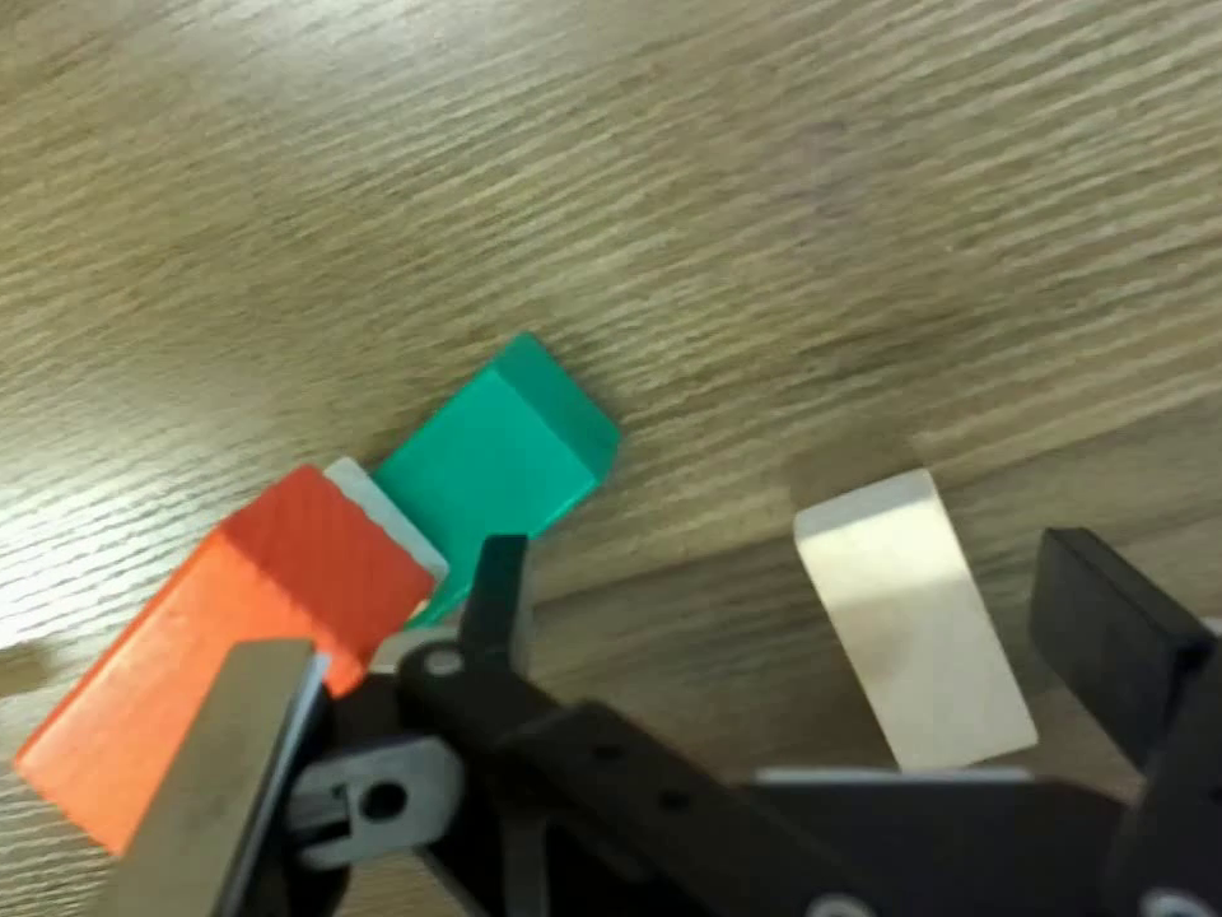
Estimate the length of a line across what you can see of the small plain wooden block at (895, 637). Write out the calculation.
Real size ~ 2.9 cm
Edge pixels: (847, 658), (983, 600)
Size in the image = sqrt((983 - 847)**2 + (658 - 600)**2) = 148 px
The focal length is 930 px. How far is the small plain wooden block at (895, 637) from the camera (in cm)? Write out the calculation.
Depth = focal length * real size / size in the image = 930 * 2.9 / 148 = 18.2 cm
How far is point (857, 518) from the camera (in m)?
0.180
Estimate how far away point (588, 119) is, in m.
0.175
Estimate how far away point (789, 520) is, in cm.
19.7
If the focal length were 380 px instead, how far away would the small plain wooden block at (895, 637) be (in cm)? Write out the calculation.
Depth = focal length * real size / size in the image = 380 * 2.9 / 148 = 7.4 cm
